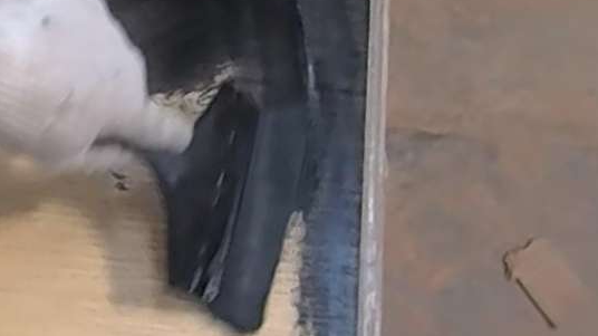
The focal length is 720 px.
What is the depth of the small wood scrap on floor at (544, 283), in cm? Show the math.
Edge pixels: (513, 247), (573, 314)
True size ≈ 18.9 cm
Size in pixels = √((573 - 513)² + (314 - 247)²) = 90 px
Distance = focal length · true size / size in pixels = 720 · 18.9 / 90 = 151.2 cm
